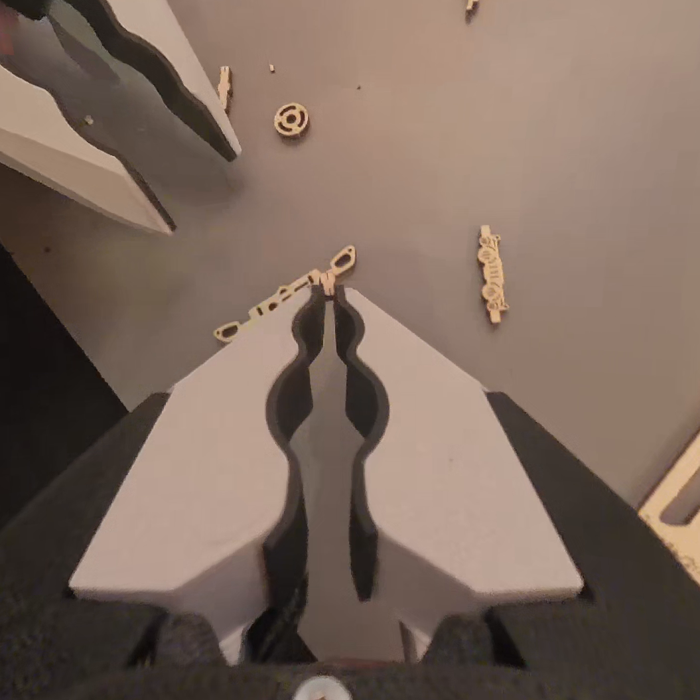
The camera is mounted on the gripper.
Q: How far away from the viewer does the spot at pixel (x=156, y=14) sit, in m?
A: about 0.160 metres
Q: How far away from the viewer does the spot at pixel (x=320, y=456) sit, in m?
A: about 0.175 metres
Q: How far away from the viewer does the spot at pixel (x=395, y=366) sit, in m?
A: about 0.102 metres
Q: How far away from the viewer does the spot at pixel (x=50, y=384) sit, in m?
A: about 0.195 metres
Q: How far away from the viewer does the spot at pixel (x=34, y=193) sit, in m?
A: about 0.210 metres
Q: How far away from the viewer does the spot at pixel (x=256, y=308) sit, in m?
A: about 0.184 metres
